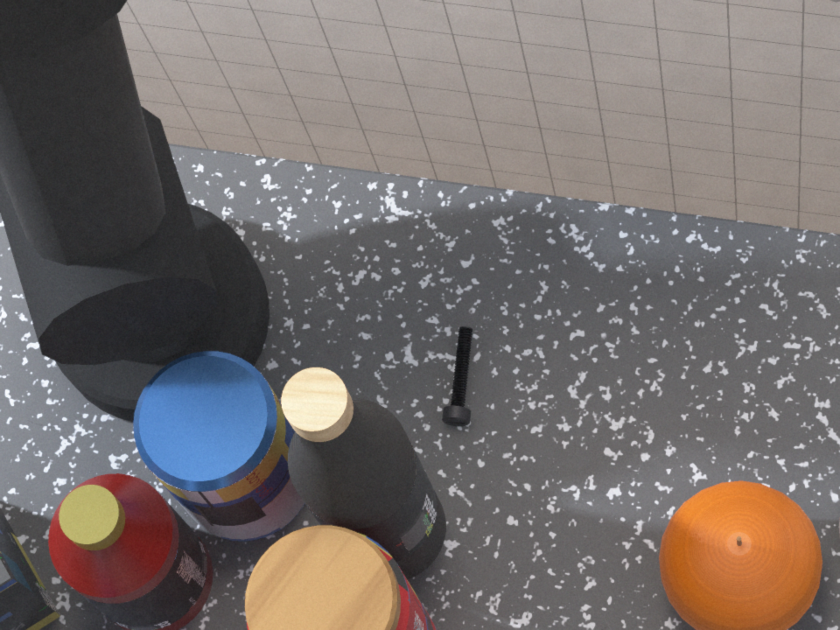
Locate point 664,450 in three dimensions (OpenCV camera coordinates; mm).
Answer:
(131, 72, 1289)

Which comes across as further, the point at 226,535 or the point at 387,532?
the point at 226,535

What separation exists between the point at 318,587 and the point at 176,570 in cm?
11.7

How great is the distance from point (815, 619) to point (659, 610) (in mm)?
81

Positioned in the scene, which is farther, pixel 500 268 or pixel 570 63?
pixel 570 63

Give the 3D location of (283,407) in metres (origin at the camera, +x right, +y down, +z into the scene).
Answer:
(-0.061, 0.041, 1.081)

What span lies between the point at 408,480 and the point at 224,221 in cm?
23.6

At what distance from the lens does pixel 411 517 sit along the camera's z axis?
1.20 m

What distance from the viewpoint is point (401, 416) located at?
1316 millimetres

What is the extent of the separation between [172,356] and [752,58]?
40.3cm

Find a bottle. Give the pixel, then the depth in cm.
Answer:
(130, 554), 119.6 cm

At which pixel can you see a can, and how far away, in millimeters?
(219, 444), 1208 millimeters

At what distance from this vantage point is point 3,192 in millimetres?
1217

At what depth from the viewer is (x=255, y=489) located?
122.9 centimetres

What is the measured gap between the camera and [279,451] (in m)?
1.23

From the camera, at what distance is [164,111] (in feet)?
5.66

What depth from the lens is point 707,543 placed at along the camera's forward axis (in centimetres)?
119.4

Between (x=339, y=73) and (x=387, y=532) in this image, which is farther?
(x=339, y=73)

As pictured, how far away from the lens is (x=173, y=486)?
3.970 ft
